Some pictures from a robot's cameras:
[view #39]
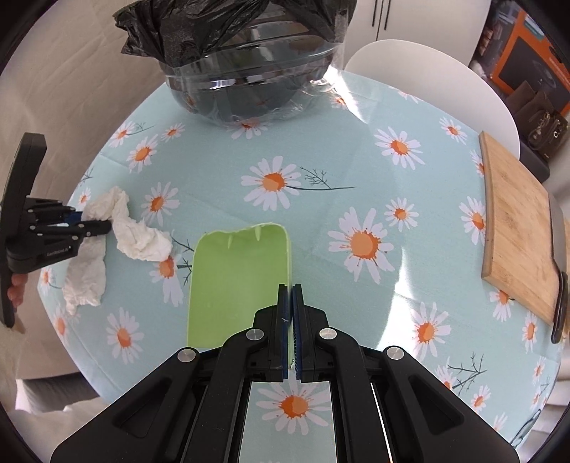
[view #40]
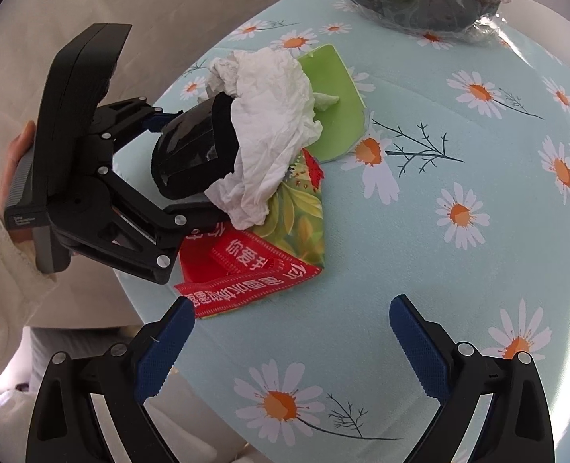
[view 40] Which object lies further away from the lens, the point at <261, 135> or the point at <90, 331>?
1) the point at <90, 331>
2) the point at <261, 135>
1
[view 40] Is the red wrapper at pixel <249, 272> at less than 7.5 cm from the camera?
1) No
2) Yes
1
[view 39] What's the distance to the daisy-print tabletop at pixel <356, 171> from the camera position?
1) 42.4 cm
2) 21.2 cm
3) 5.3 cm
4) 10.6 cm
2
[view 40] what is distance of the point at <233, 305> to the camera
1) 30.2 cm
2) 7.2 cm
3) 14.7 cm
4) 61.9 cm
3
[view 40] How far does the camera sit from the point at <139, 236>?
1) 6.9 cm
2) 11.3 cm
2
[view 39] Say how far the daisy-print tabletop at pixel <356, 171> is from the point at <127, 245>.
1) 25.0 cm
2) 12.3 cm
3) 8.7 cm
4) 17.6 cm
1
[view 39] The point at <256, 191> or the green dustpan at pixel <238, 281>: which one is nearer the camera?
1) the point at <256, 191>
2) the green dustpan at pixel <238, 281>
2
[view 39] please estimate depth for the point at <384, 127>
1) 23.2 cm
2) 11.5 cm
1
